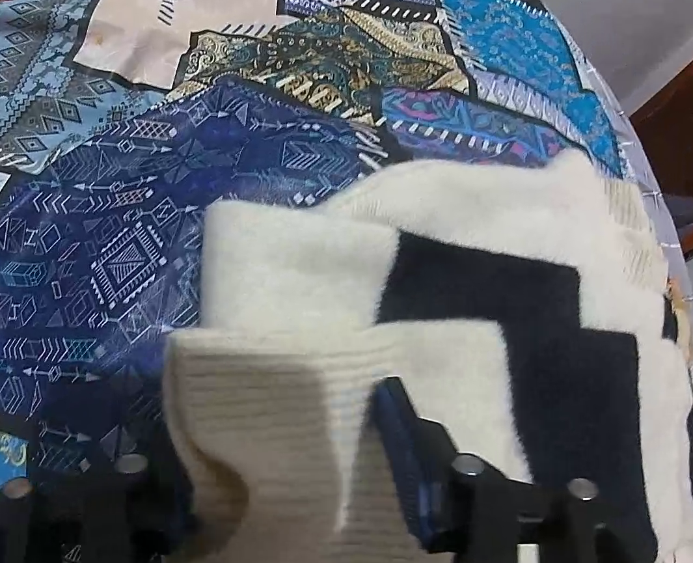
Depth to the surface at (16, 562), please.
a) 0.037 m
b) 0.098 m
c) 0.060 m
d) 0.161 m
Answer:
a
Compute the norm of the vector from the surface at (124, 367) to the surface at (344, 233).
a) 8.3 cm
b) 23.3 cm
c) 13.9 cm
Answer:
a
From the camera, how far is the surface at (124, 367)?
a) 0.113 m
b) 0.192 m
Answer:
a
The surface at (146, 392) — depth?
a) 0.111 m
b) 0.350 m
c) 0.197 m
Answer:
a
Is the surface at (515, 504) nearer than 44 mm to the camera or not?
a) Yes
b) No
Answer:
b
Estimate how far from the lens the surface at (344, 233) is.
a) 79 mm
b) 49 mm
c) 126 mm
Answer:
c
